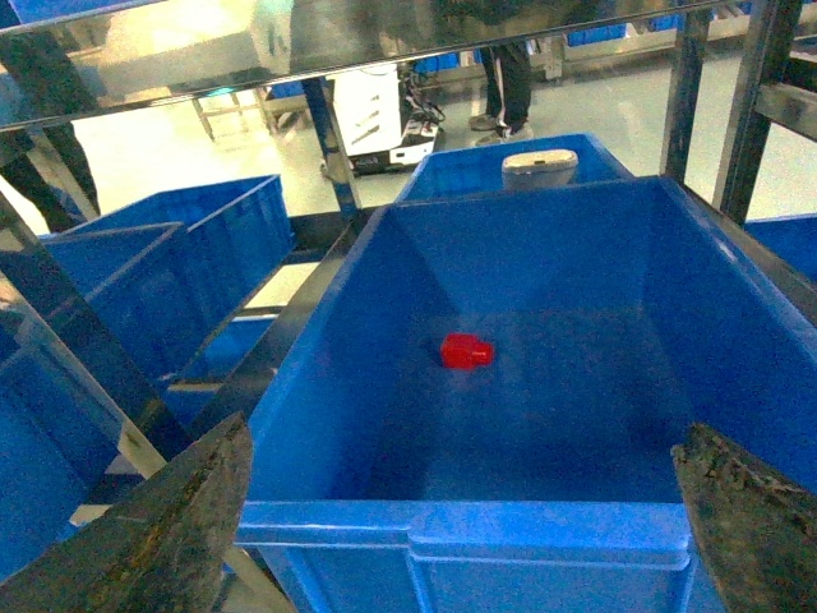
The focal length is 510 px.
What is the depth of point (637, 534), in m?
0.214
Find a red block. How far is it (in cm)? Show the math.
Position in the image: (466, 351)
Opposite edges: (439, 349), (494, 355)
Size in pixels = sqrt((494 - 439)^2 + (355 - 349)^2) = 55 px
Real size: about 6.7 cm
Depth = focal length * real size / size in pixels = 510 * 6.7 / 55 = 62.1 cm
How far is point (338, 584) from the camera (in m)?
0.289
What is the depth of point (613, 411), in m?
0.529
